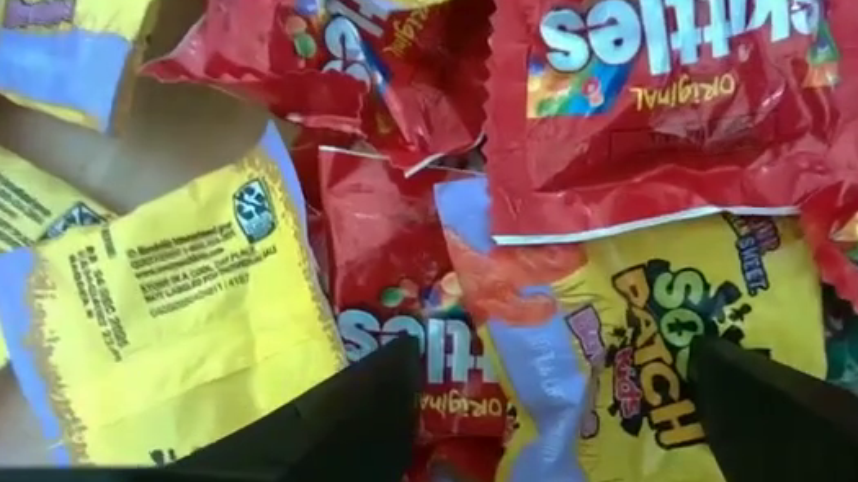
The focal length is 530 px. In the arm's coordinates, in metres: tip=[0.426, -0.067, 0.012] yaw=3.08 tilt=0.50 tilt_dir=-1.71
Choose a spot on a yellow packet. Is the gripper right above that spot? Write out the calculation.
Yellow packet: pixel (659, 365)
Where the gripper would land: (556, 364)
Offset right in the picture ≈ 0.017 m
Offset up in the picture ≈ 0.001 m
Picture right, in the arm's axes = (cos(yaw), sin(yaw)) = (cos(3.08), sin(3.08)) = (-0.998, 0.062)
Picture up, in the arm's axes = (-sin(yaw), cos(yaw)) = (-0.062, -0.998)
Move = offset right * picture right + offset up * picture up = 0.017 * (-0.998, 0.062) + 0.001 * (-0.062, -0.998) = (-0.017, 0.000) m
Target = tip + move = (0.426, -0.067) + (-0.017, 0.000) = (0.409, -0.067) m
Length of the move = sqrt((-0.017)^2 + 0.000^2) = 0.017 m
Lined up (within 0.02 m)? 0.017 < 0.02, so yes
